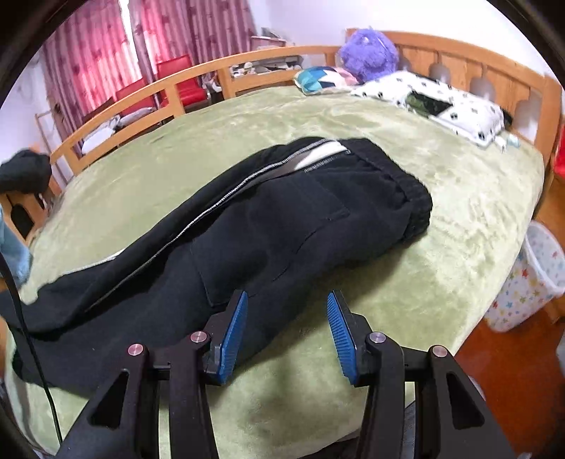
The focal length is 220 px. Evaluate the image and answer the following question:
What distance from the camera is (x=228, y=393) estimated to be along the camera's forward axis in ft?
0.53

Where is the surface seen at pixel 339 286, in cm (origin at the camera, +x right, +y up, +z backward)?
(5.6, -4.8, -22.2)

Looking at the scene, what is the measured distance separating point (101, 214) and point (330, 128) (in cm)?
65.5

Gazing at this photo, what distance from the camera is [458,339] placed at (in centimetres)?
15.6

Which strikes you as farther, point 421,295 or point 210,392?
point 421,295

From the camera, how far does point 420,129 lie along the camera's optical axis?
0.49m

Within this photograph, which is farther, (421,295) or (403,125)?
(403,125)

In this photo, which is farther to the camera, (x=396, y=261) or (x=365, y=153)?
(x=365, y=153)

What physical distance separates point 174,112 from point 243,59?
44.4cm

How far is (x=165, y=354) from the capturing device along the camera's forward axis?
6.3cm

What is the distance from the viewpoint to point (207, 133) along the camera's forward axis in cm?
63.1

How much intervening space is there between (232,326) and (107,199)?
0.67 meters

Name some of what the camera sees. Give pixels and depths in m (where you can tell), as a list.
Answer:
- purple plush toy (367, 53)
- green bed cover (441, 198): 0.290 m
- star-patterned basket (533, 279)

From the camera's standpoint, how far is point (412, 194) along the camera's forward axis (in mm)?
211

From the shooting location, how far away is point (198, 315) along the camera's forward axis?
17.1cm

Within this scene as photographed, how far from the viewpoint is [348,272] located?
232 mm

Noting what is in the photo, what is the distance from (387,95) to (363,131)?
459mm

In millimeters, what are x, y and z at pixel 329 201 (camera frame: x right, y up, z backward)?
(41, 38, -203)
